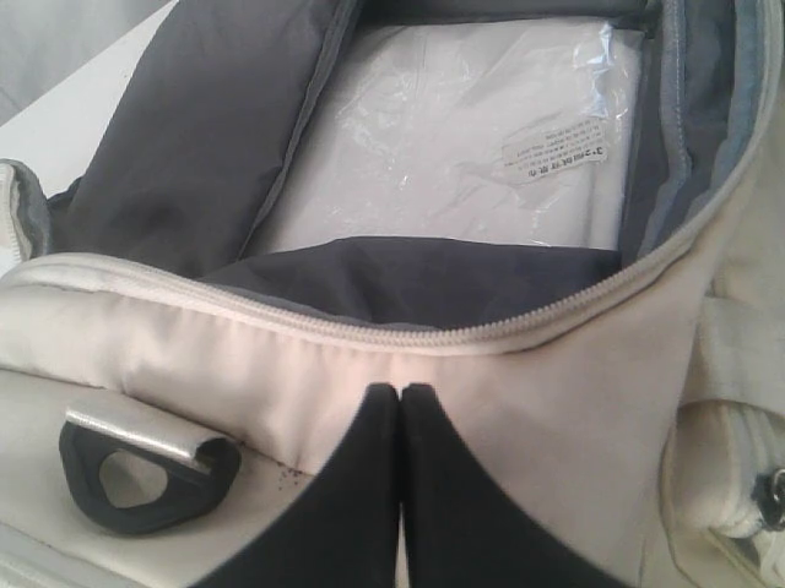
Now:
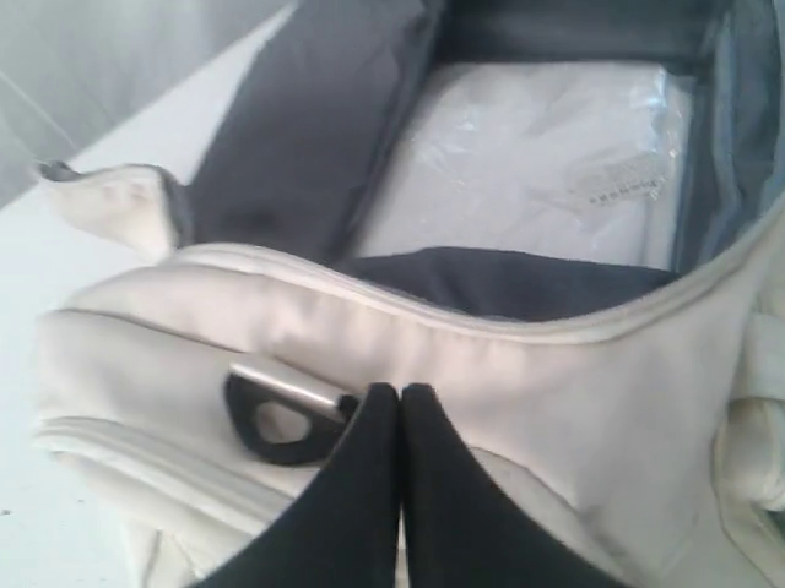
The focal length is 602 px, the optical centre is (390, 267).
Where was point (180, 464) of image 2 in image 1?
[9, 538]
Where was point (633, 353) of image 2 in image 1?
[563, 364]
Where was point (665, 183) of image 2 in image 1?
[611, 149]
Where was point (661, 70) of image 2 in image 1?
[606, 25]
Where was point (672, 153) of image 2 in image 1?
[619, 116]
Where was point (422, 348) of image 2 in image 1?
[309, 371]
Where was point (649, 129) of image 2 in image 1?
[593, 90]
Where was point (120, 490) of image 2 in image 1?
out of view
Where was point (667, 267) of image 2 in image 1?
[614, 244]
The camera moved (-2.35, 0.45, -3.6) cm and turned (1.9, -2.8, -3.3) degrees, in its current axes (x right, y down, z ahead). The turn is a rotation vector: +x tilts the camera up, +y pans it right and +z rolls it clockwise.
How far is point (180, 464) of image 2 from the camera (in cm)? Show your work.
Match in image 1: (9, 538)
Lens distortion: small
Corrected for the turn = (9, 538) rotated by (-1.9, 2.8, 3.3) degrees = (29, 532)
Disparity in x = 29 - 180 = -151 px
Pixels from centre = 29 - 390 = -361 px
Depth = (focal length * move right - pixels from centre * move ahead) / disparity = (602 * (-2.35) - (-361) * (-3.6)) / (-151) = (-1414.7 - 1299.6) / (-151) = -2714.3 / (-151) = 18.0 cm
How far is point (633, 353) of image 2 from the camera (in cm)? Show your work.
Match in image 1: (563, 364)
Lens distortion: small
Corrected for the turn = (563, 364) rotated by (-1.9, 2.8, 3.3) degrees = (590, 397)
Disparity in y = 397 - 353 = 44 px
Pixels from centre = 397 - 267 = 130 px
Depth = (focal length * move down - pixels from centre * move ahead) / disparity = (602 * 0.45 - 130 * (-3.6)) / 44 = (270.9 - (-468)) / 44 = 738.9 / 44 = 16.8 cm
